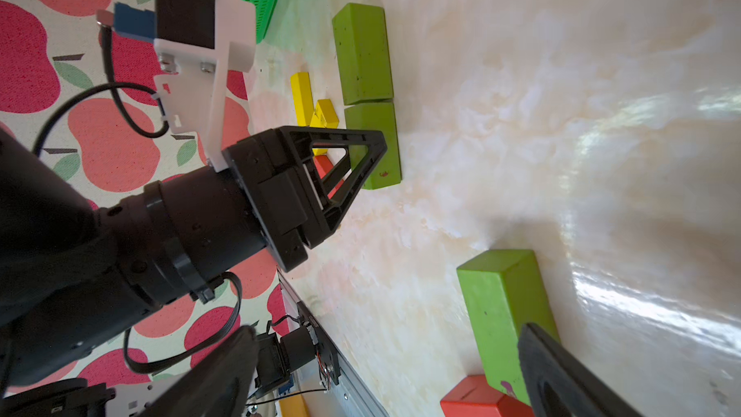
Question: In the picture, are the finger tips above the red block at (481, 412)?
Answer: Yes.

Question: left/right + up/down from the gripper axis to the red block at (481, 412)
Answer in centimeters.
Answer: Move the gripper 5.6 cm right and 9.2 cm down.

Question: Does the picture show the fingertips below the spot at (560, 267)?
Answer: Yes.

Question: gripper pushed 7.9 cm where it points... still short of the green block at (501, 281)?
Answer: no

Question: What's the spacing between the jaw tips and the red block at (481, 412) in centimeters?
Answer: It's 11.1 cm.

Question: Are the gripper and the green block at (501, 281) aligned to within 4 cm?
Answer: no

